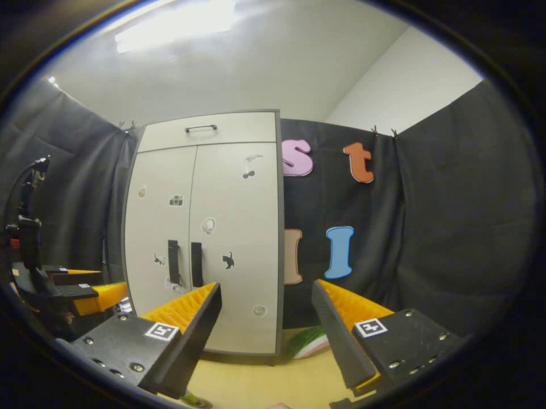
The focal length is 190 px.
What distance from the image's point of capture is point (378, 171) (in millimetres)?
979

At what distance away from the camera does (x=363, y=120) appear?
1434mm

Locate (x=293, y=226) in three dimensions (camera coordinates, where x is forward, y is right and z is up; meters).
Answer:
(0.872, 0.101, -0.120)

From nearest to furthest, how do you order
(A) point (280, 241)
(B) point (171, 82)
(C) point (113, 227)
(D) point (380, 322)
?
(D) point (380, 322)
(A) point (280, 241)
(C) point (113, 227)
(B) point (171, 82)

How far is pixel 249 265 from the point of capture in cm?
48.0

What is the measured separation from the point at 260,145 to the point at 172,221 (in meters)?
0.387

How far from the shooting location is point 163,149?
53.9 cm

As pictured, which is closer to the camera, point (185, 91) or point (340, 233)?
point (340, 233)

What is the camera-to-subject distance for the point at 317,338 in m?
0.567

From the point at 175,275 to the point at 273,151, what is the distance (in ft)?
1.713

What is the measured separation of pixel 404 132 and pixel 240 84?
174.7 cm

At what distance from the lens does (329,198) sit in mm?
909

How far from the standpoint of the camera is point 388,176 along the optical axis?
980 millimetres

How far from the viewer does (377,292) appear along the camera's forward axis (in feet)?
2.775

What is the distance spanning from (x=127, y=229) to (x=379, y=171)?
129.5 cm

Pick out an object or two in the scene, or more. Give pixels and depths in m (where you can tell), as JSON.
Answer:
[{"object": "cabinet", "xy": [201, 238], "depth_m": 0.489}, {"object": "bottle", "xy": [195, 401]}]

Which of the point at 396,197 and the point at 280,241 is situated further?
the point at 396,197

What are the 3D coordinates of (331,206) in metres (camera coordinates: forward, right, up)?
(0.905, 0.303, -0.011)
